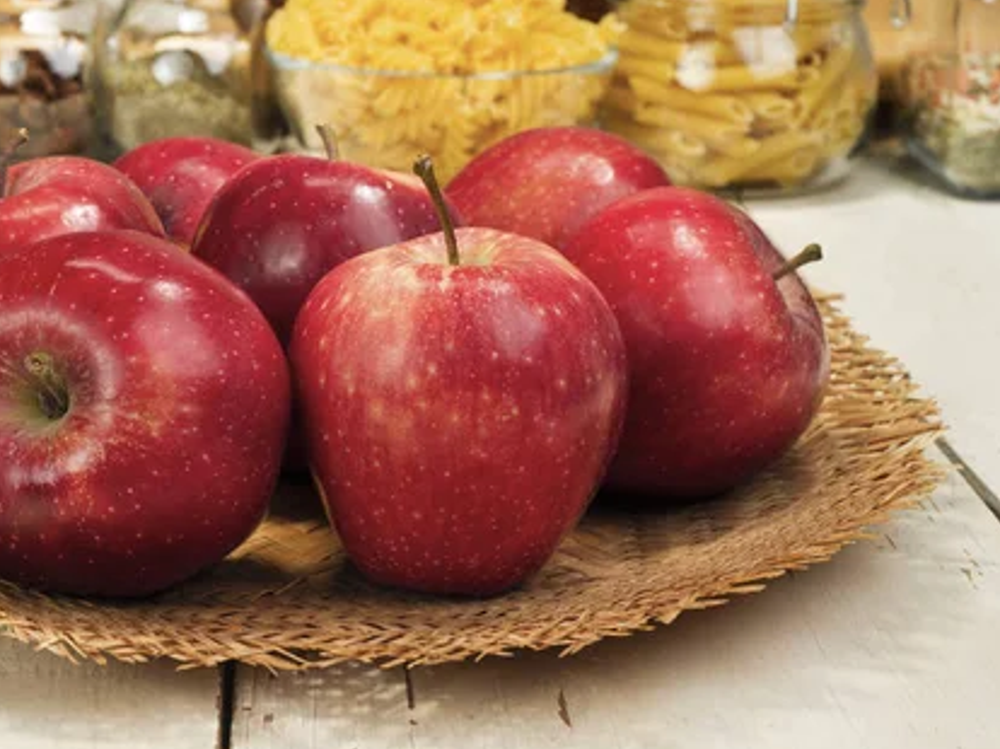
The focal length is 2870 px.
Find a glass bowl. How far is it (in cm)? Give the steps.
Pixel: (431, 107)
Endpoints: (283, 112), (597, 105)
Span in pixels = sqrt((597 - 283)^2 + (112 - 105)^2) = 314 px
Actual span: about 11.4 cm
Distance from the camera = focal length * actual span / span in pixels = 2870 * 11.4 / 314 = 104.2 cm
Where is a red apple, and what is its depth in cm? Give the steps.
Pixel: (455, 407)
Endpoints: (435, 590), (479, 233)
Span in pixels = sqrt((479 - 435)^2 + (590 - 233)^2) = 360 px
Actual span: about 8.8 cm
Distance from the camera = focal length * actual span / span in pixels = 2870 * 8.8 / 360 = 70.2 cm
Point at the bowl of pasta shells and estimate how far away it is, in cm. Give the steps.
Pixel: (433, 59)
Endpoints: (269, 64), (614, 56)
Span in pixels = sqrt((614 - 269)^2 + (64 - 56)^2) = 345 px
Actual span: about 12.5 cm
Distance from the camera = focal length * actual span / span in pixels = 2870 * 12.5 / 345 = 104.0 cm
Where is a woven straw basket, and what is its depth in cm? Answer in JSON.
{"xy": [298, 559], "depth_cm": 73.1}
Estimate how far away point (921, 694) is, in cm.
69.5
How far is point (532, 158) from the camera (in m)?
0.811
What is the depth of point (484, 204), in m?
0.810
